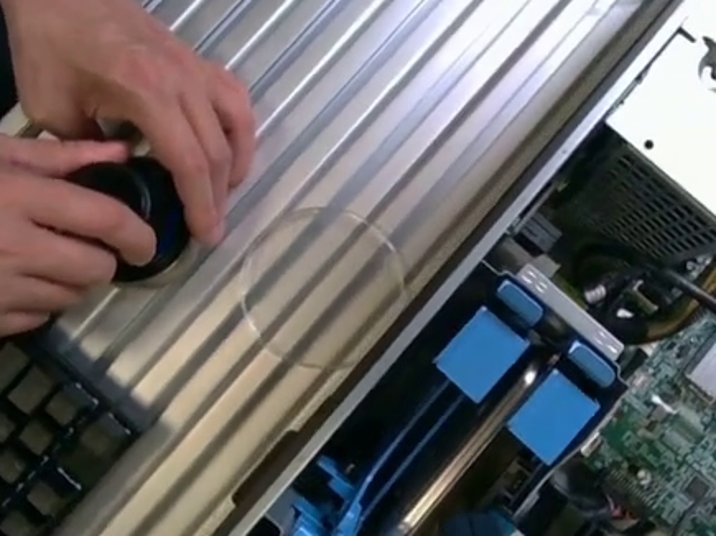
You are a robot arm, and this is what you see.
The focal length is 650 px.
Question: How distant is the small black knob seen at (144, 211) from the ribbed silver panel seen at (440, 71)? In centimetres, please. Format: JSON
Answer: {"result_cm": 19.1}

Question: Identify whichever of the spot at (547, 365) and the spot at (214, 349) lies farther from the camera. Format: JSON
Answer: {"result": "spot at (214, 349)"}

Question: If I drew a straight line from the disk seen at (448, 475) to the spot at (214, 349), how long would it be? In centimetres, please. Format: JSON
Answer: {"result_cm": 20.2}

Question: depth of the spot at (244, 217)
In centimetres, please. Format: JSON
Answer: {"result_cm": 39.1}

